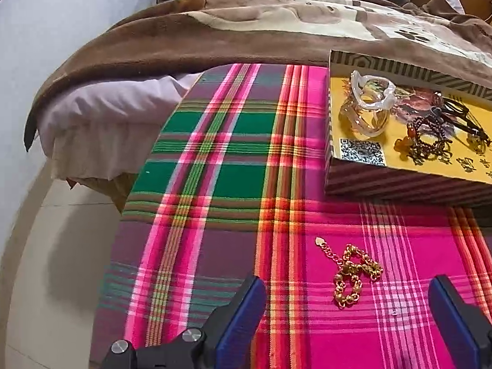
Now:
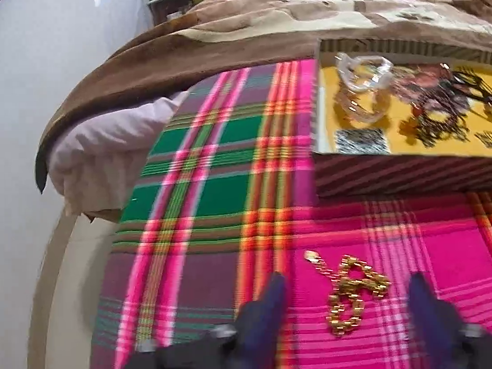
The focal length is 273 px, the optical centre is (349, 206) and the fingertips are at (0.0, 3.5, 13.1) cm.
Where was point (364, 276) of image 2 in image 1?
[363, 262]
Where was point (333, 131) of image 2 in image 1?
[338, 139]
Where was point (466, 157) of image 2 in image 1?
[449, 177]
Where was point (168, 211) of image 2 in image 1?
[184, 188]
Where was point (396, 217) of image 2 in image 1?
[388, 218]
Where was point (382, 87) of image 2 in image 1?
[387, 108]
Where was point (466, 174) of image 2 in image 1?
[447, 192]
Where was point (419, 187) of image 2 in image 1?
[409, 197]
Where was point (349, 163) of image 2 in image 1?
[355, 170]
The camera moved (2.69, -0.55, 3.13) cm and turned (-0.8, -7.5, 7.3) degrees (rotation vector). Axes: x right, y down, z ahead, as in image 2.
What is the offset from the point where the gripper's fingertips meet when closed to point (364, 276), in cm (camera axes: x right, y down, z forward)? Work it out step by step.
Match in image 1: (363, 262)
Lens distortion: small
Without the rotation = (363, 262) rotated by (0.8, 7.5, -7.3) degrees = (406, 254)
Disparity in x = 406 - 364 = 42 px
Pixels from centre = 406 - 349 = 57 px
Depth = (focal length × move right - pixels from centre × move ahead) / disparity = (273 × 2.69 - 57 × 3.13) / 42 = (734.37 - 178.41) / 42 = 555.96 / 42 = 13.2 cm
Right of the camera = (x - centre x) × depth / focal length = (364 - 349) × 13.2 / 273 = 0.7 cm
Down from the camera = (y - centre y) × depth / focal length = (276 - 206) × 13.2 / 273 = 3.4 cm
Offset = (right, down, depth) - fingertips = (0.7, 3.4, 13.2) - (0.0, 3.5, 13.1) = (0.7, -0.1, 0.1) cm
Between the fingers? yes
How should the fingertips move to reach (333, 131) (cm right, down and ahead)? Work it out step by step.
Match in image 1: (338, 139)
Lens distortion: small
Without the rotation = (338, 139) rotated by (0.8, 7.5, -7.3) degrees = (365, 135)
Disparity in x = 365 - 333 = 32 px
Pixels from centre = 365 - 349 = 16 px
Depth = (focal length × move right - pixels from centre × move ahead) / disparity = (273 × 2.69 - 16 × 3.13) / 32 = (734.37 - 50.08) / 32 = 684.29 / 32 = 21.4 cm
Right of the camera = (x - centre x) × depth / focal length = (333 - 349) × 21.4 / 273 = -1.3 cm
Down from the camera = (y - centre y) × depth / focal length = (131 - 206) × 21.4 / 273 = -5.9 cm
Offset = (right, down, depth) - fingertips = (-1.3, -5.9, 21.4) - (0.0, 3.5, 13.1) = (-1.3, -9.4, 8.3) cm
Between the fingers? no
